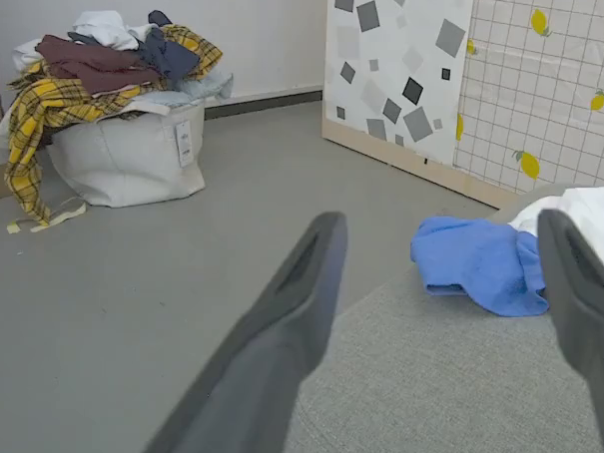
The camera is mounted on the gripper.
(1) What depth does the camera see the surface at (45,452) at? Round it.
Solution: About 77 centimetres.
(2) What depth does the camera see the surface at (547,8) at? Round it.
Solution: About 98 centimetres.
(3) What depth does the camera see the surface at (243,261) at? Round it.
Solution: About 114 centimetres.
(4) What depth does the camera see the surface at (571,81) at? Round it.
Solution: About 99 centimetres.
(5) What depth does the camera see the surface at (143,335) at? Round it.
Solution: About 96 centimetres.
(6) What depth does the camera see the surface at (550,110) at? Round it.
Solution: About 106 centimetres.
